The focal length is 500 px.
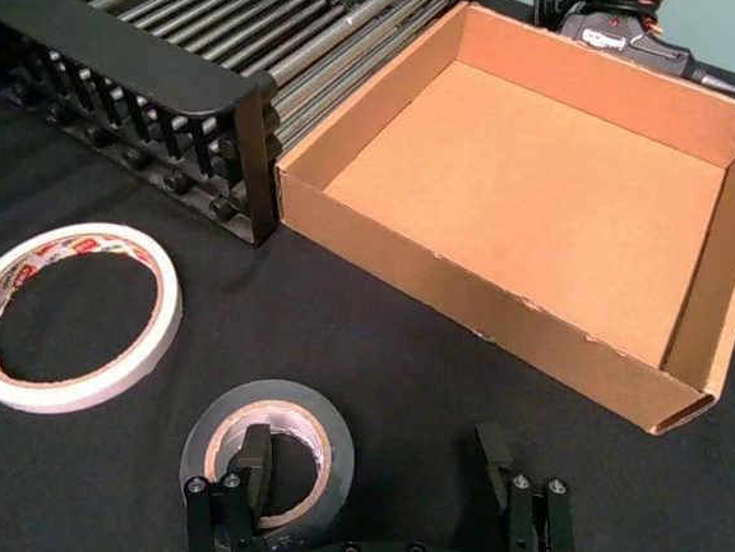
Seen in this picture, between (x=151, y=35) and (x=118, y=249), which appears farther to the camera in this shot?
(x=118, y=249)

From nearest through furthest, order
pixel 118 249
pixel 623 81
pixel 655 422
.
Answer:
pixel 655 422, pixel 118 249, pixel 623 81

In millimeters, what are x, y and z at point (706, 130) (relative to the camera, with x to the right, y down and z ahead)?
(203, -87, 306)

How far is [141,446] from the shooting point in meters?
0.19

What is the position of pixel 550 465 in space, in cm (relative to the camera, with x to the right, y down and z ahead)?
(7.3, 7.6, 19.9)

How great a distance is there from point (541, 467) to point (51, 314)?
0.22 meters

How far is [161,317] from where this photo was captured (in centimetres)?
21.3

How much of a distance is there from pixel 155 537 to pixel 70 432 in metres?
0.06

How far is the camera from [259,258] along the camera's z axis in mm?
251

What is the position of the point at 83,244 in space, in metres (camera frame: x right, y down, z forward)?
(-0.140, -0.015, 0.243)

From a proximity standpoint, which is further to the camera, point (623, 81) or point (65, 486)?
point (623, 81)

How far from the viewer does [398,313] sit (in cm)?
23.7

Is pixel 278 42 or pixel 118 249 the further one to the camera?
pixel 278 42

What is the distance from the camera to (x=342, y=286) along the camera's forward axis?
9.60 inches

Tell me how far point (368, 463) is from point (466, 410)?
47 mm

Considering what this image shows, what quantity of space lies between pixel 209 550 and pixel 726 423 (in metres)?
0.21

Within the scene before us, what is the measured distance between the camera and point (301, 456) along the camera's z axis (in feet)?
0.64

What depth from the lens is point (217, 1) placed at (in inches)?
14.68

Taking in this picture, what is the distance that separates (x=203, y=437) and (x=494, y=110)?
0.877 ft

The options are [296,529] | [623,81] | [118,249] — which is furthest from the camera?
[623,81]

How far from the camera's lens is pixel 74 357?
213mm

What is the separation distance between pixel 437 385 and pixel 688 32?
0.35 metres

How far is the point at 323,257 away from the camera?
25.3 cm
